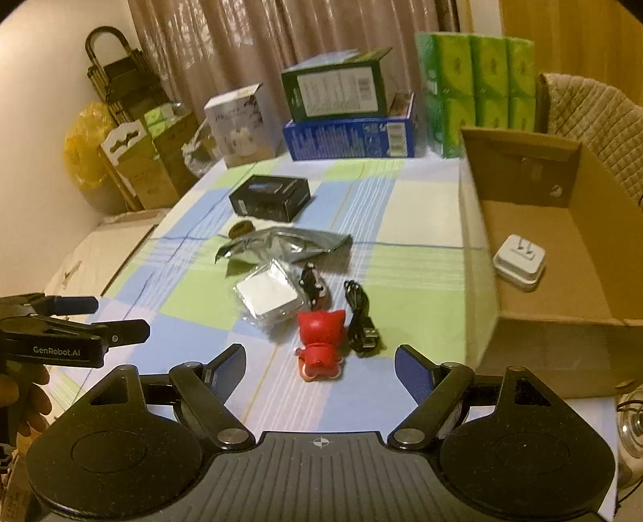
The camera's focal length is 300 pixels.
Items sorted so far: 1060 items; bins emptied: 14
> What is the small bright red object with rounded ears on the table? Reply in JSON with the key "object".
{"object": "red animal-shaped figurine"}
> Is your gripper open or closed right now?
Your gripper is open.
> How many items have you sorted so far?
1060 items
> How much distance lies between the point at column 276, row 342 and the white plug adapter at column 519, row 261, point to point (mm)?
303
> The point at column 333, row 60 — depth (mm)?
503
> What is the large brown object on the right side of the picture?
It is an open cardboard box.
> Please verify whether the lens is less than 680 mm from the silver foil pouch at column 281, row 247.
Yes
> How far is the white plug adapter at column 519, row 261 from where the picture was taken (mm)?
300
